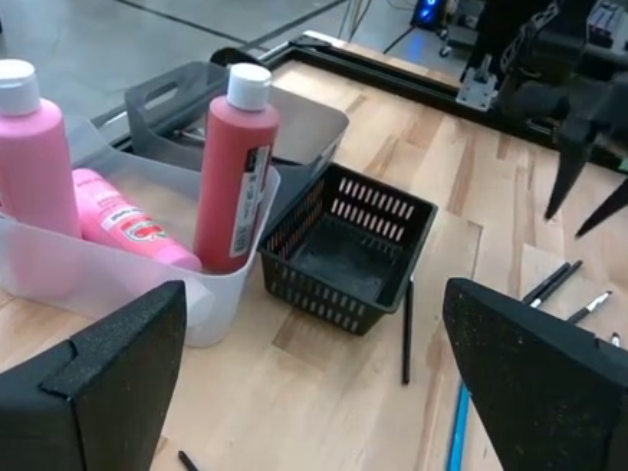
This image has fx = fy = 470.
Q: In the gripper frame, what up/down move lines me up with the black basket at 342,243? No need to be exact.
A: Down 12 centimeters
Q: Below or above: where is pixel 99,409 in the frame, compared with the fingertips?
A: Below
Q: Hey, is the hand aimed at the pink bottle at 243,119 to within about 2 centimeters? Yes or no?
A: No
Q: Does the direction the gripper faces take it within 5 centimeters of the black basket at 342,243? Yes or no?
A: No
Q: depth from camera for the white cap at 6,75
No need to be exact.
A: 25 centimeters
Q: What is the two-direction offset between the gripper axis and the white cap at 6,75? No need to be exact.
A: Left 15 centimeters and up 4 centimeters
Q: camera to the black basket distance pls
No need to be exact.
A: 45 centimeters
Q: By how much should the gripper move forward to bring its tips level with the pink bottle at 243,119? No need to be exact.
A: 21 centimeters
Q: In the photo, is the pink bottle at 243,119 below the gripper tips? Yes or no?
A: No
